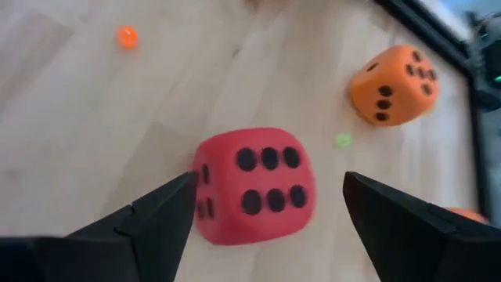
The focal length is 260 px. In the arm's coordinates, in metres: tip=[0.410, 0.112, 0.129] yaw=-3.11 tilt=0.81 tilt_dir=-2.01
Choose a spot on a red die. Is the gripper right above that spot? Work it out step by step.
Red die: at (256, 179)
Spot straight below the gripper: (224, 198)
Offset right in the picture ≈ 0.020 m
Offset up in the picture ≈ 0.012 m
Picture right, in the arm's axes = (cos(yaw), sin(yaw)) = (cos(-3.11), sin(-3.11)) = (-1.000, -0.032)
Picture up, in the arm's axes = (-sin(yaw), cos(yaw)) = (0.032, -1.000)
Move = offset right × picture right + offset up × picture up = 0.020 × (-1.000, -0.032) + 0.012 × (0.032, -1.000) = (-0.020, -0.013) m
Target = tip + move = (0.410, 0.112) + (-0.020, -0.013) = (0.390, 0.099) m
Length of the move = √((-0.020)² + (-0.013)²) = 0.024 m
Lined up (within 0.02 m)? 0.024 ≥ 0.02, so no
